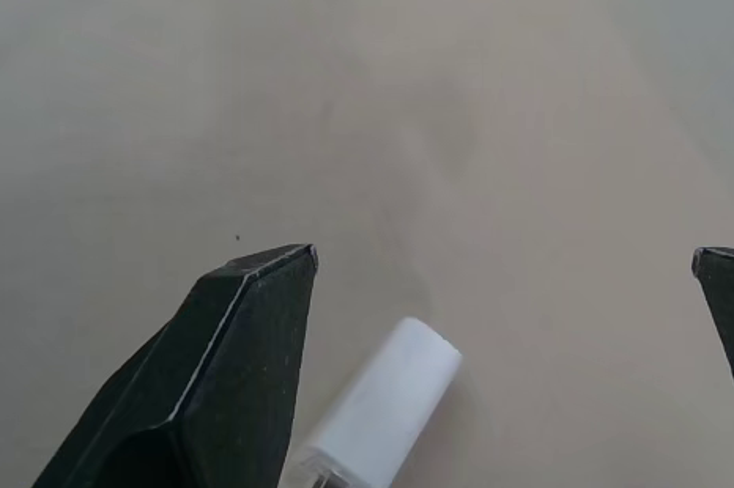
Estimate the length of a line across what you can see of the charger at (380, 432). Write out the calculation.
Actual span ≈ 2.5 cm
Endpoints: (338, 400), (408, 453)
Span in the image = √((408 − 338)² + (453 − 400)²) = 88 px
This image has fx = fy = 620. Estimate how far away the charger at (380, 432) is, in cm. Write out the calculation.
Distance = focal length × actual span / span in the image = 620 × 2.5 / 88 = 17.6 cm
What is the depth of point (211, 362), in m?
0.06
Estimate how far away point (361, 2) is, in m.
0.28
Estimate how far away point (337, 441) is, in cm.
17.0
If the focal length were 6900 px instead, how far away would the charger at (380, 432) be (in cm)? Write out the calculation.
Distance = focal length × actual span / span in the image = 6900 × 2.5 / 88 = 196.0 cm
